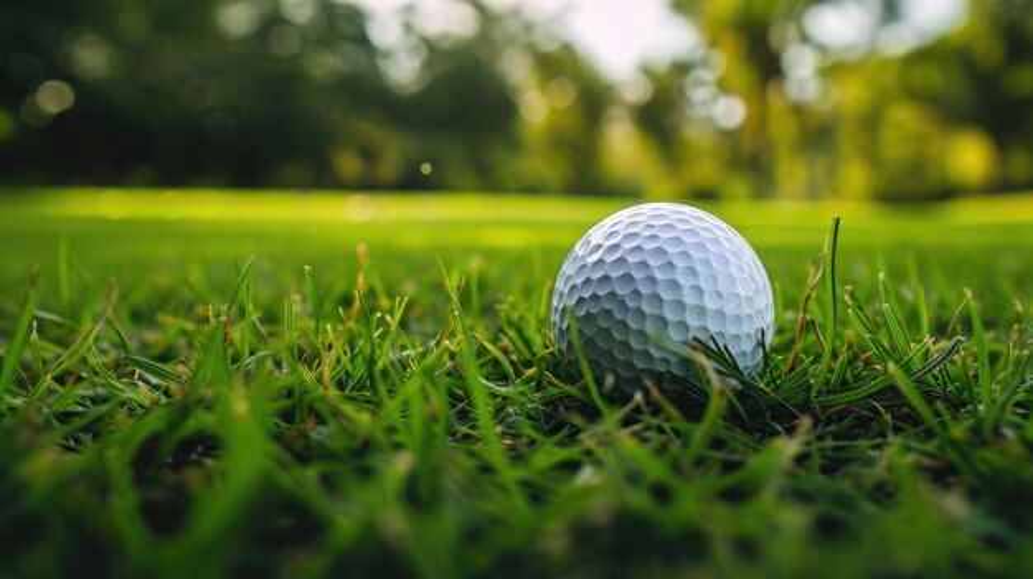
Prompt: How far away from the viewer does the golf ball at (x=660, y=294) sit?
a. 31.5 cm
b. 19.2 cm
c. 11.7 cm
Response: b.

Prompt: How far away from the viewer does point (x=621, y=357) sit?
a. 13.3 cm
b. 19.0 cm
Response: b.

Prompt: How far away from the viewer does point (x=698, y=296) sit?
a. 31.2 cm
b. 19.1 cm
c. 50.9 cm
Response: b.

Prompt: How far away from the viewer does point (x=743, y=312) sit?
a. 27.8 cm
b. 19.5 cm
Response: b.

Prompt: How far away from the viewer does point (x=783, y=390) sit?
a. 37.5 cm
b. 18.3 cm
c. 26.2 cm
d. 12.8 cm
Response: b.

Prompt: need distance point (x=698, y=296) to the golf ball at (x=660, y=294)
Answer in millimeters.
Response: 7 mm

